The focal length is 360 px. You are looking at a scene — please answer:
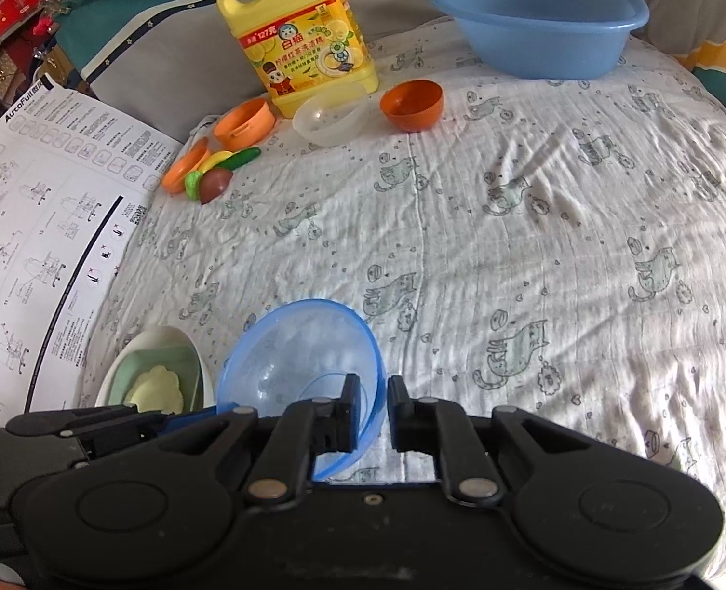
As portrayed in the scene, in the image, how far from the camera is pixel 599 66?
273 millimetres

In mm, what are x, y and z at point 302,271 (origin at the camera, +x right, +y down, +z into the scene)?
(-50, -20, 298)

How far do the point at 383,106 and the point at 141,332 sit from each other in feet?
1.12

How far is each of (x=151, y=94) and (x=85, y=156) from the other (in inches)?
7.68

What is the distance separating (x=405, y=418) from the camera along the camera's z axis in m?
0.10

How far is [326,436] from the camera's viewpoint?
0.10m

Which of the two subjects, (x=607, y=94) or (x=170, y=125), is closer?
(x=607, y=94)

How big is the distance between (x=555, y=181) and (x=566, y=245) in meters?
0.07

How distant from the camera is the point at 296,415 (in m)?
0.09

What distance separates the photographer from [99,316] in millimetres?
450

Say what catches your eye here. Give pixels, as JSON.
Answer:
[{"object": "printed sheet", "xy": [35, 230]}]

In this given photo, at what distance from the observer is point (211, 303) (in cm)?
32.3

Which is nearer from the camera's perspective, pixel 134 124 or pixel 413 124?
pixel 413 124

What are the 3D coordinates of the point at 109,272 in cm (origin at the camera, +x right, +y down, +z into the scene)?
(-42.0, -3.8, 48.4)

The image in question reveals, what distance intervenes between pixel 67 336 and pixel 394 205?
51.5 cm

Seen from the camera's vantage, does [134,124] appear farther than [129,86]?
Yes

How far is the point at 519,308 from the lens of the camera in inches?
8.39

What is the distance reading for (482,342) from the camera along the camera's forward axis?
21.0cm
